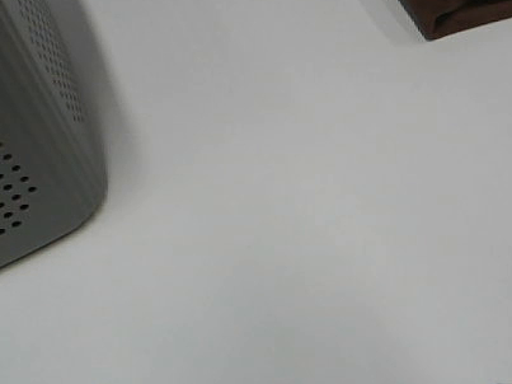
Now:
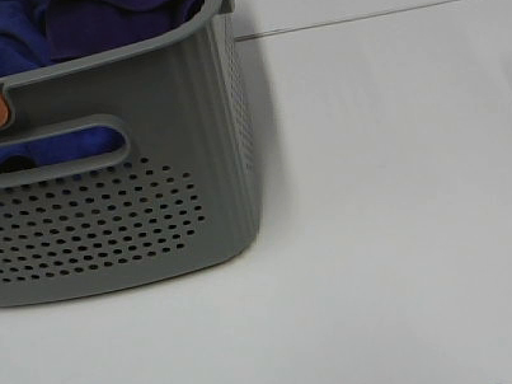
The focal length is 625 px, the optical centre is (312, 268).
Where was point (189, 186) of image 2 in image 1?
[6, 156]
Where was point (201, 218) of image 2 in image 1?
[32, 188]
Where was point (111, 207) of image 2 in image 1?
out of view
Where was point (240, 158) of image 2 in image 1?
[62, 112]
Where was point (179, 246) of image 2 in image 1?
[15, 224]
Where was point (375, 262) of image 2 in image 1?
[241, 199]
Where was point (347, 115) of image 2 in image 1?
[180, 37]
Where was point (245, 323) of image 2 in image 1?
[113, 293]
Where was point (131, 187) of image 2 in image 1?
out of view
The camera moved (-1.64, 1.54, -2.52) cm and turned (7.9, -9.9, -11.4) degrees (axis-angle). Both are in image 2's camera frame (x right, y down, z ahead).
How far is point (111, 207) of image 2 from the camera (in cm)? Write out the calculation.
In image 1: out of view, so can't triangulate
Depth by eye ≈ 40.4 cm
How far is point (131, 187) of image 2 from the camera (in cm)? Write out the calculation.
In image 1: out of view, so can't triangulate
Depth by eye ≈ 39.2 cm
